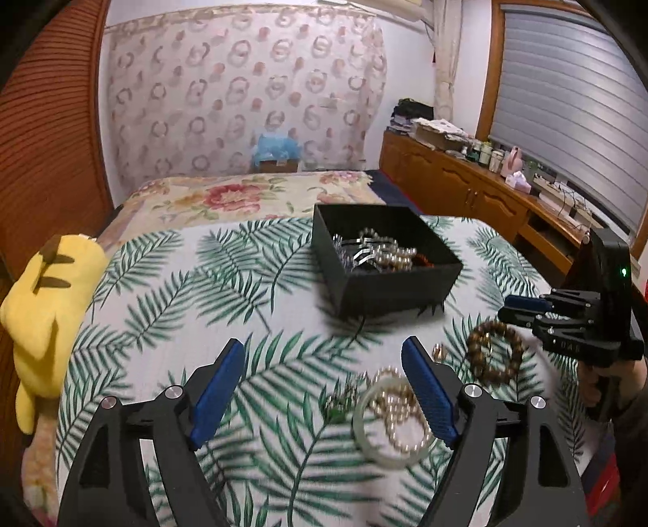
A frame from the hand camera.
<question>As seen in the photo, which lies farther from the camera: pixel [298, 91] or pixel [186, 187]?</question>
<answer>Pixel [298, 91], by depth.</answer>
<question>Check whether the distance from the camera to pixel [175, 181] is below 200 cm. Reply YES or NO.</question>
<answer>YES.</answer>
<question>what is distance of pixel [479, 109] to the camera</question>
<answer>Estimated at 143.6 cm.</answer>
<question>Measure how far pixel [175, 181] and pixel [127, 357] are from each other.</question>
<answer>My estimate is 127.6 cm.</answer>
